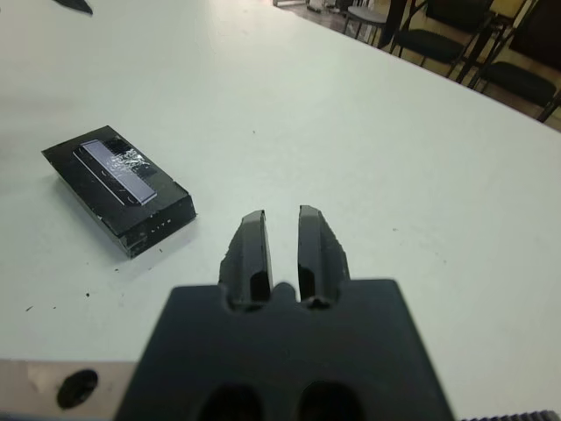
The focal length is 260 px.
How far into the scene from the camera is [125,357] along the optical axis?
143 mm

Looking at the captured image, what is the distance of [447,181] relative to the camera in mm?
290

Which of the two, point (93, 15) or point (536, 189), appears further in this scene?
point (93, 15)

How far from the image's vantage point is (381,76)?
0.46m

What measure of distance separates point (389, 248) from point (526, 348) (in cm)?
11.5

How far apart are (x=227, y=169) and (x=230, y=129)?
7.0 cm

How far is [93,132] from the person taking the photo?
0.729ft

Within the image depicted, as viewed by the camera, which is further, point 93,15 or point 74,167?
point 93,15

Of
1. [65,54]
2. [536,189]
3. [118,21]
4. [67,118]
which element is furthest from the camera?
[118,21]

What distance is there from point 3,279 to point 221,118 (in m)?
0.24

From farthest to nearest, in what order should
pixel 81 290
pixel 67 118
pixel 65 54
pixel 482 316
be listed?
pixel 65 54
pixel 67 118
pixel 482 316
pixel 81 290

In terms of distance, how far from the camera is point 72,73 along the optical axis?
0.33m

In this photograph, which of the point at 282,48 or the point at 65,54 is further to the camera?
the point at 282,48

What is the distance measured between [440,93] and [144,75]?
18.67 inches

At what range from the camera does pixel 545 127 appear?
17.04 inches

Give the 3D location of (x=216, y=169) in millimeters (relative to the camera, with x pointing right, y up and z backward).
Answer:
(-71, 53, -251)

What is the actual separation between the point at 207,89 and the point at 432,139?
0.31 meters

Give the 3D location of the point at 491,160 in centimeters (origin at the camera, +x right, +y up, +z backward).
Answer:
(26.1, 8.4, -33.4)

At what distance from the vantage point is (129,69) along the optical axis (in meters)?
0.35

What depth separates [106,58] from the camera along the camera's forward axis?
14.41 inches

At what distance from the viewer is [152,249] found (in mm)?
187

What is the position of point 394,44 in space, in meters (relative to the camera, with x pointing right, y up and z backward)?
(0.983, 1.688, -2.415)

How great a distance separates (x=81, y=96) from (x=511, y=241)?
485 millimetres
